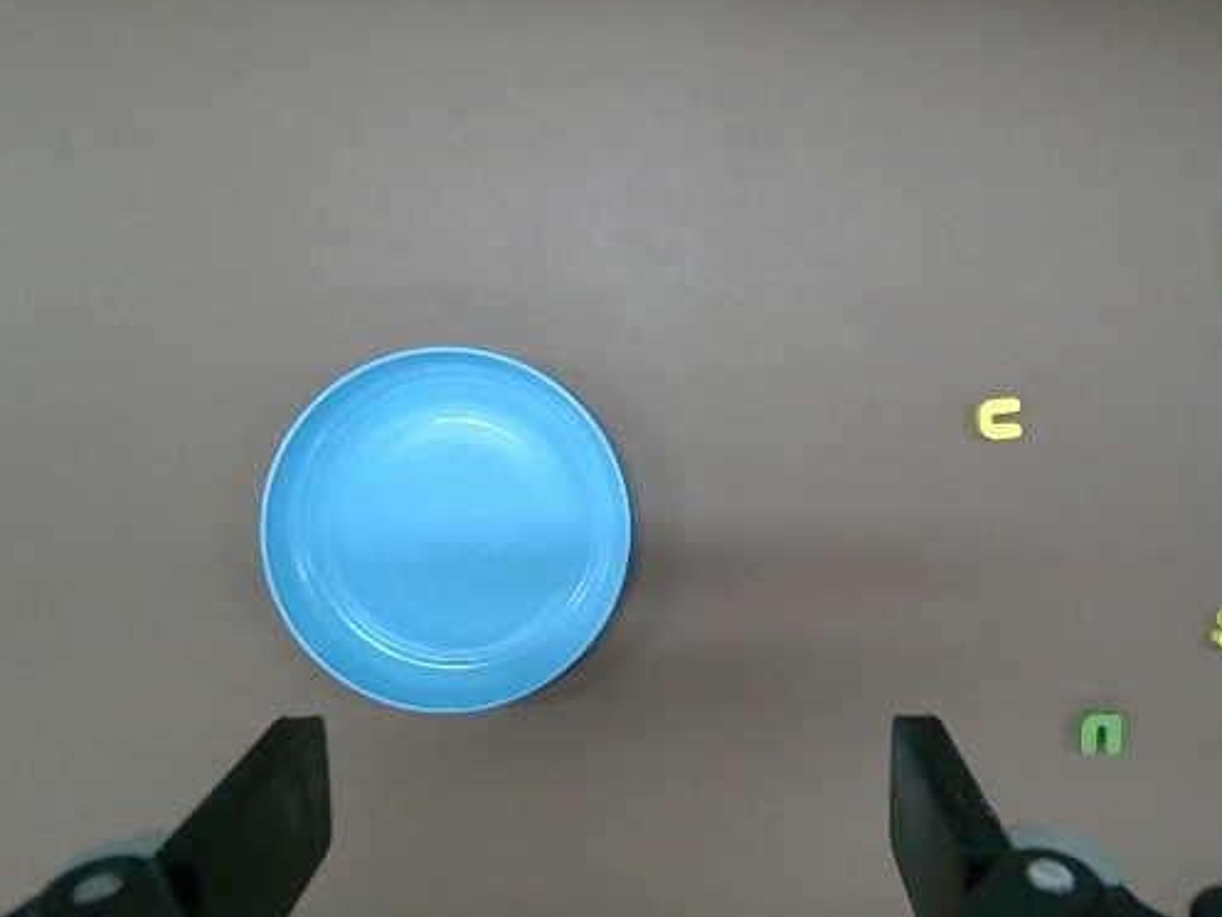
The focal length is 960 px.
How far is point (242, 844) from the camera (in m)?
0.120
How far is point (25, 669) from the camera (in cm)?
52.8
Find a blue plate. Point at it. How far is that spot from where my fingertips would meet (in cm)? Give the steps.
Where the fingertips would meet: pixel (612, 736), depth ≈ 16.4 cm
Blue plate: pixel (444, 513), depth ≈ 53.0 cm
Ahead = object depth - fingertip depth = 53.0 - 16.4 = 36.6 cm
Right of the fingertips ≈ -11.6 cm
Down from the fingertips ≈ 1.5 cm
Straight-line distance = sqrt(ahead^2 + right^2 + down^2) = sqrt(36.6^2 + (-11.6)^2 + 1.5^2) = 38.4 cm
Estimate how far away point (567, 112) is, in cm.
53.8
